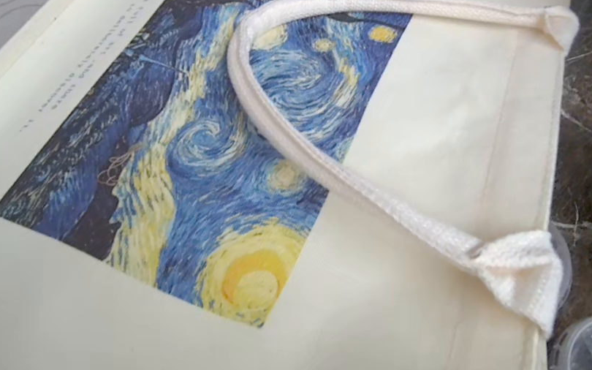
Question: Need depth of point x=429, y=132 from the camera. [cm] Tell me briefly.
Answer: About 22.1 cm from the camera.

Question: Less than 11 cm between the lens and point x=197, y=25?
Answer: nope

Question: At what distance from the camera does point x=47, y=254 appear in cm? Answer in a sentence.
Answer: I'd estimate 20.8 cm.

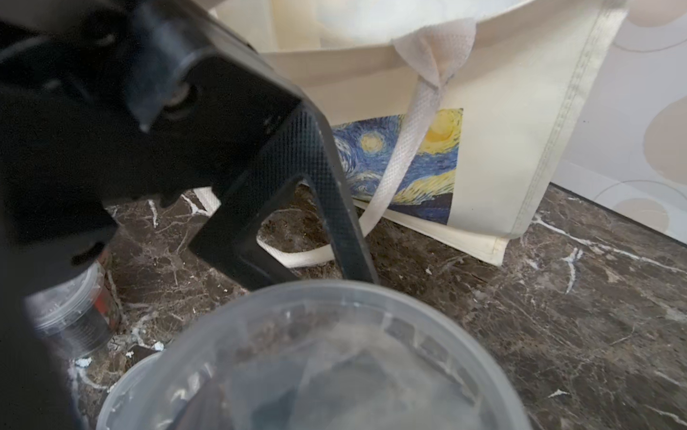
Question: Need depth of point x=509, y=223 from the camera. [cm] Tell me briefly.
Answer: About 30.4 cm from the camera.

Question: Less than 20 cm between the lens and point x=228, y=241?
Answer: yep

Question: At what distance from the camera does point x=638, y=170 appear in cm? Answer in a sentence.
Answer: I'd estimate 43.3 cm.

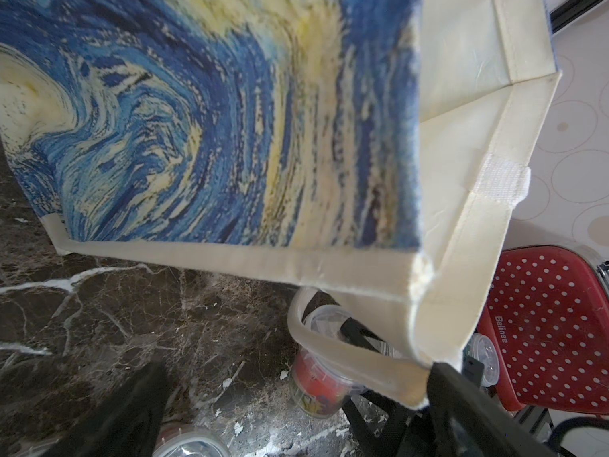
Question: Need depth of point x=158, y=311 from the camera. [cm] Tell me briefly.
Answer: About 24.2 cm from the camera.

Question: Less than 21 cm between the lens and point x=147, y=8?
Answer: yep

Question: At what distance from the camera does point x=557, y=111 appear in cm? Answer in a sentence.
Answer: I'd estimate 61.9 cm.

